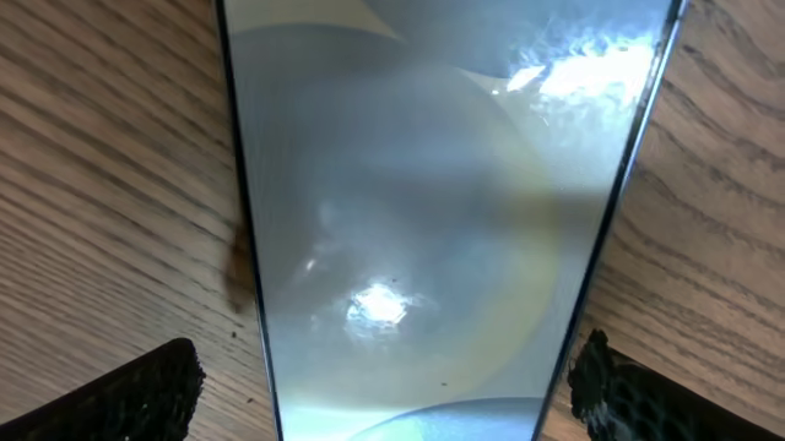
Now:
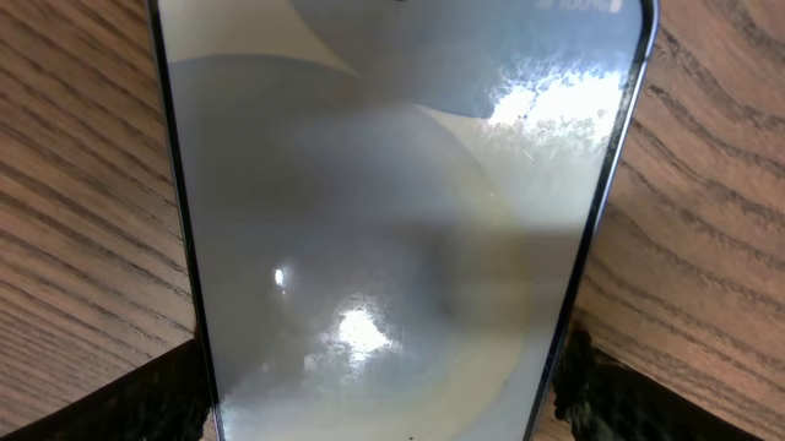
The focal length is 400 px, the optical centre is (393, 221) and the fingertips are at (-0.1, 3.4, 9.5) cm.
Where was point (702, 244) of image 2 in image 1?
[729, 202]
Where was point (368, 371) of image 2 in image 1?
[400, 325]
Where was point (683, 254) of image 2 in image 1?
[710, 212]
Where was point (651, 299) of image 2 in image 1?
[677, 256]
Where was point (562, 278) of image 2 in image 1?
[585, 250]
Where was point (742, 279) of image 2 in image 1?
[769, 237]
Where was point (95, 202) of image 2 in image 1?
[159, 165]
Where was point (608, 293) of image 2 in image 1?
[635, 250]
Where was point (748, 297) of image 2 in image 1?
[775, 255]
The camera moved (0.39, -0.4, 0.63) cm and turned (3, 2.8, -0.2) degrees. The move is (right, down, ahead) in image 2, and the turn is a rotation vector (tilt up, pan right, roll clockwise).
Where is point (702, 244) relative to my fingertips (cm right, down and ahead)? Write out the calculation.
In image 1: (729, 202)
Lens distortion: small
Without the rotation = (729, 202) rotated by (-3, -2.8, 0.2) degrees = (697, 224)
Parallax in y = 224 − 244 = -20 px
Pixels from centre = 224 − 221 = 3 px
Depth = (focal length × move down − pixels from centre × move ahead) ÷ parallax = (400 × (-0.4) − 3 × 0.63) ÷ (-20) = (-160 − 1.89) ÷ (-20) = -161.89 ÷ (-20) = 8.1 cm
Right of the camera = (x − centre x) × depth ÷ focal length = (702 − 393) × 8.1 ÷ 400 = 6.3 cm
Down from the camera = (y − centre y) × depth ÷ focal length = (244 − 221) × 8.1 ÷ 400 = 0.5 cm
Offset = (right, down, depth) − fingertips = (6.3, 0.5, 8.1) − (-0.1, 3.4, 9.5) = (6.4, -2.9, -1.4) cm
Between the fingers? no
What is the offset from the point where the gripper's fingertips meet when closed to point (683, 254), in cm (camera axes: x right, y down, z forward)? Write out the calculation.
In image 1: (710, 212)
Lens distortion: small
Without the rotation = (710, 212) rotated by (-3, -2.8, 0.2) degrees = (679, 234)
Parallax in y = 234 − 254 = -20 px
Pixels from centre = 234 − 221 = 13 px
Depth = (focal length × move down − pixels from centre × move ahead) ÷ parallax = (400 × (-0.4) − 13 × 0.63) ÷ (-20) = (-160 − 8.19) ÷ (-20) = -168.19 ÷ (-20) = 8.4 cm
Right of the camera = (x − centre x) × depth ÷ focal length = (683 − 393) × 8.4 ÷ 400 = 6.1 cm
Down from the camera = (y − centre y) × depth ÷ focal length = (254 − 221) × 8.4 ÷ 400 = 0.7 cm
Offset = (right, down, depth) − fingertips = (6.1, 0.7, 8.4) − (-0.1, 3.4, 9.5) = (6.2, -2.7, -1.1) cm
Between the fingers? no
